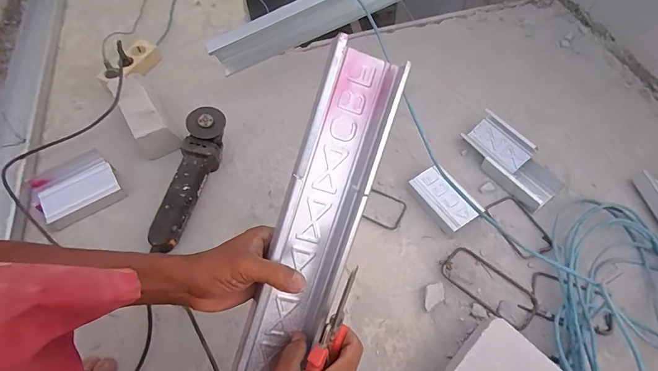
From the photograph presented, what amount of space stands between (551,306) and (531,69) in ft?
1.894

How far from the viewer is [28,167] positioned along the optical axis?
73.5 cm

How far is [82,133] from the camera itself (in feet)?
2.501

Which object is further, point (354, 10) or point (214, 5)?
point (214, 5)

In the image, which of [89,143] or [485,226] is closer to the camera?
[485,226]

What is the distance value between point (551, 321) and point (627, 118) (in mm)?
531

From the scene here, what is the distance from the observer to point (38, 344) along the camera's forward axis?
0.228 m

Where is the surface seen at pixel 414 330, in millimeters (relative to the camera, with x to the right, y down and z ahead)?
(136, 230, 578)

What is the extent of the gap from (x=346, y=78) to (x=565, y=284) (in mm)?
513

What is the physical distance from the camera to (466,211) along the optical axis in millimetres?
643

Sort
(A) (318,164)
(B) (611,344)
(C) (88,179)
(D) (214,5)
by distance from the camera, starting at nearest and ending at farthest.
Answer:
(A) (318,164) → (B) (611,344) → (C) (88,179) → (D) (214,5)

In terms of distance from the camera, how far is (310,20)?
0.729 meters

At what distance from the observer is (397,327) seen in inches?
22.81

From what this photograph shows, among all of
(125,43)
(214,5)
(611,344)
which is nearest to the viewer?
(611,344)

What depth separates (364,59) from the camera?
36.2cm

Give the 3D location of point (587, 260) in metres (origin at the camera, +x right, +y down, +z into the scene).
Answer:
(0.434, 0.125, 0.611)

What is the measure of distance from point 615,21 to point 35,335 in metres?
1.220

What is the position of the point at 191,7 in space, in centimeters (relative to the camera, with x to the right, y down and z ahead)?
(-40.0, -52.0, 106.3)

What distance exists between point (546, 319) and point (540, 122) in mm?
439

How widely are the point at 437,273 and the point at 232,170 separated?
17.90 inches

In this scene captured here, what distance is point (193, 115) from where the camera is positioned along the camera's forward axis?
71.0 centimetres

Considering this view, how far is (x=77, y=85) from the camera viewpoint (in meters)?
0.904

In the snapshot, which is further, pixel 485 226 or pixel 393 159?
pixel 393 159
